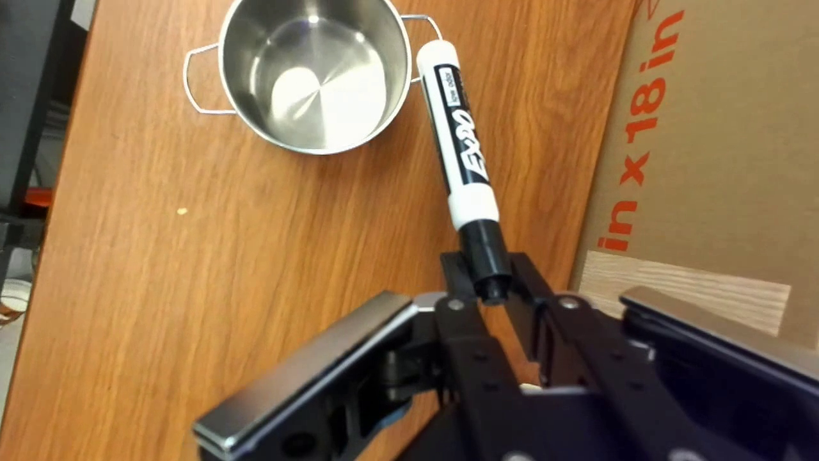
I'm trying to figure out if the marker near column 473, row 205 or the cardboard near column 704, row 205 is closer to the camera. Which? the marker
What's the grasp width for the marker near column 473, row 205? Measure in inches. 0.6 inches
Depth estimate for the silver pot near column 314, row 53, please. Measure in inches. 11.7 inches
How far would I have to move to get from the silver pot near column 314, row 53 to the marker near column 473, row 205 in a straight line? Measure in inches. 7.3 inches
